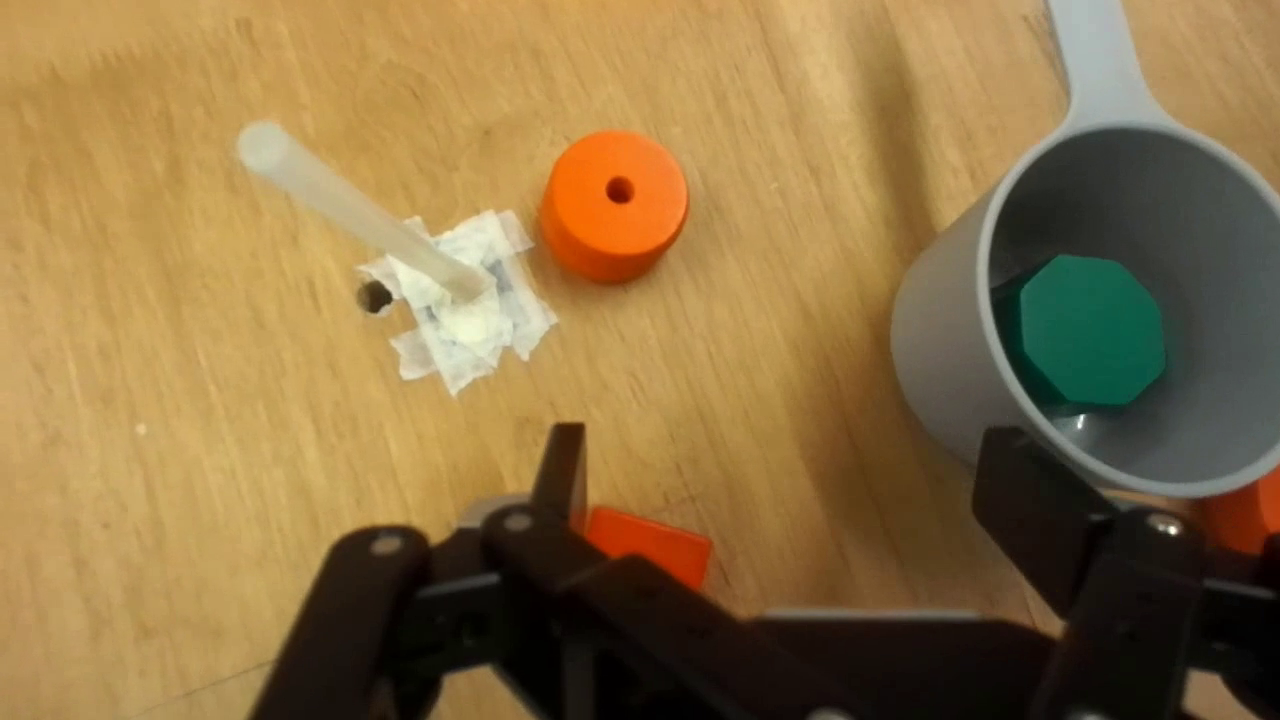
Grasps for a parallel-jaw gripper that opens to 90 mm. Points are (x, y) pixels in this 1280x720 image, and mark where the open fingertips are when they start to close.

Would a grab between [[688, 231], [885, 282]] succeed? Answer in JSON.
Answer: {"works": false, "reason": "finger_hits_object"}

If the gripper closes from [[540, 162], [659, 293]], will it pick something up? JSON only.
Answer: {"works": true}

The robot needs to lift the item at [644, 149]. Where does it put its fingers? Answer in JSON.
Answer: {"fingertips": [[507, 188], [712, 244]]}

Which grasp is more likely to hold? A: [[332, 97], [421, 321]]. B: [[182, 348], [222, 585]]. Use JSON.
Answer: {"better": "A", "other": "misses"}

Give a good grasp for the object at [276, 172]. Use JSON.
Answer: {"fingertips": [[360, 137], [404, 282]]}

